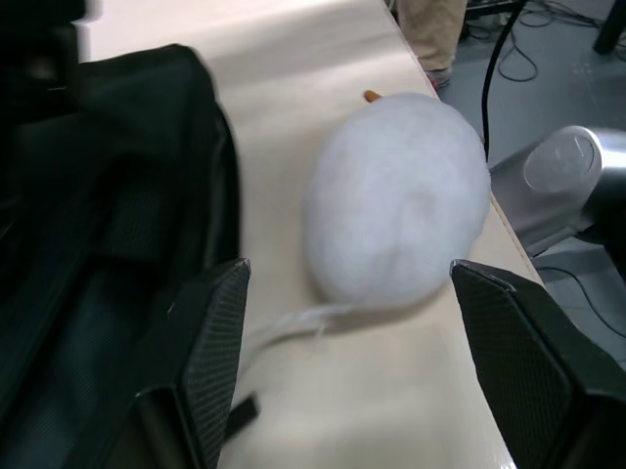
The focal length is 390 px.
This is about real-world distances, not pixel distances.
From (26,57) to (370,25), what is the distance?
19.0 cm

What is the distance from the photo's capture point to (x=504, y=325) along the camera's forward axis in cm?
7.5

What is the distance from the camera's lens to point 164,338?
6.5 centimetres

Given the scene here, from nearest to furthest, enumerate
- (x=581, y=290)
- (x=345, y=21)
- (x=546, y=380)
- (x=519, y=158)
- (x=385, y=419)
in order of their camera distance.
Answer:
(x=546, y=380) → (x=385, y=419) → (x=345, y=21) → (x=519, y=158) → (x=581, y=290)

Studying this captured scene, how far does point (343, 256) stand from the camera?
0.405ft

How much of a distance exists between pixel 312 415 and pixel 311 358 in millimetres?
18

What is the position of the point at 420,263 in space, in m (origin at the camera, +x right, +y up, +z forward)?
(0.034, -0.008, 0.122)

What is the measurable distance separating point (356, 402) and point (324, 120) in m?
0.140

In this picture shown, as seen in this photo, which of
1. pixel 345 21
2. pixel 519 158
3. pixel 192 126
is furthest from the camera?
pixel 519 158

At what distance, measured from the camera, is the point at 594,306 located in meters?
0.826

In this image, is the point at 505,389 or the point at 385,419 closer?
the point at 505,389

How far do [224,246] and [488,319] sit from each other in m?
0.103

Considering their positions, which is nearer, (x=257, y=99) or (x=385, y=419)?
(x=385, y=419)

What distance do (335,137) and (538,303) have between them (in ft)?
0.351

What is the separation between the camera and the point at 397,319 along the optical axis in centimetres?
13.4

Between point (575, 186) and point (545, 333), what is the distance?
294 mm

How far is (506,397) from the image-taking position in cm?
7.4

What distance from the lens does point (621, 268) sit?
296mm

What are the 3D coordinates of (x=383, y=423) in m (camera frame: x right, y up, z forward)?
(0.022, -0.057, 0.118)

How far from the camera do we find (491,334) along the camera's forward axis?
8.1 cm

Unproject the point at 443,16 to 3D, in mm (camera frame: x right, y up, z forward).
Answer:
(348, 585, 1000)

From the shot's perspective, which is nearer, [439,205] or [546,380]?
[546,380]

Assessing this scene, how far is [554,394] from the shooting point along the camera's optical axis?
60 millimetres
